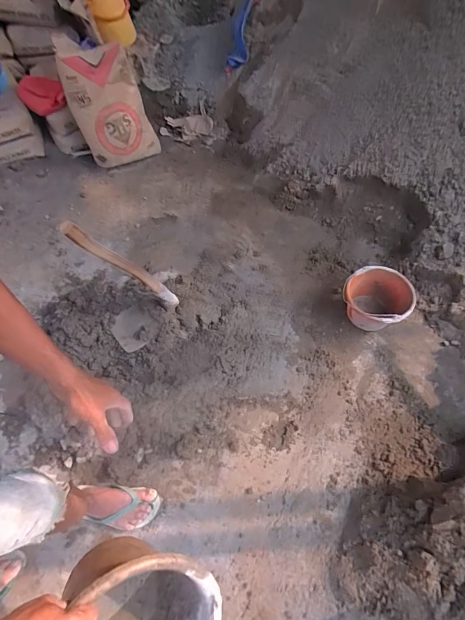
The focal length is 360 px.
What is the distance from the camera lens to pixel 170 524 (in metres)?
1.028

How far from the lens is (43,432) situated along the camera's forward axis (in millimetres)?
1110

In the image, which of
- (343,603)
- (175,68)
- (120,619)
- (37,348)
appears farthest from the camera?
(175,68)

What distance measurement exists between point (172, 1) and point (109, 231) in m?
1.450

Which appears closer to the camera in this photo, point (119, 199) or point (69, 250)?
point (69, 250)

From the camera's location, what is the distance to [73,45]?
1437mm

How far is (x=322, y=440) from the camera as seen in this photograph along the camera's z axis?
116.1 cm

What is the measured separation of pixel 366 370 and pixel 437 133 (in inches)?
40.98

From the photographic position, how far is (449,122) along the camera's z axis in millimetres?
1472

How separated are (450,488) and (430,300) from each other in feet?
2.587

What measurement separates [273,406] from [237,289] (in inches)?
19.14

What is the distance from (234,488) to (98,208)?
131.2cm

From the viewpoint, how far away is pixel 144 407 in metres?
1.116

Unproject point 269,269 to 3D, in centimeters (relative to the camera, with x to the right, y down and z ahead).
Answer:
(16.0, -17.4, 154.8)

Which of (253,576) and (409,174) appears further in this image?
(409,174)

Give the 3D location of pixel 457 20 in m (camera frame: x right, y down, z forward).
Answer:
(0.855, -1.100, 1.369)

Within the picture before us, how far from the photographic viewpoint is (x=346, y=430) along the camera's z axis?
3.894 ft

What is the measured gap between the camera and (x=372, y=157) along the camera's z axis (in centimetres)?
162.8

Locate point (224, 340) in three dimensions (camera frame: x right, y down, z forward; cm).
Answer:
(-2.9, 10.8, 128.8)

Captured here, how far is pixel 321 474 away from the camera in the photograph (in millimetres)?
1104

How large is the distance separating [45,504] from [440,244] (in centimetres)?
156.8

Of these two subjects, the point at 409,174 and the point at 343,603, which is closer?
the point at 343,603

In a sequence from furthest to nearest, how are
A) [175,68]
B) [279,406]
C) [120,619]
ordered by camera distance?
[175,68], [279,406], [120,619]
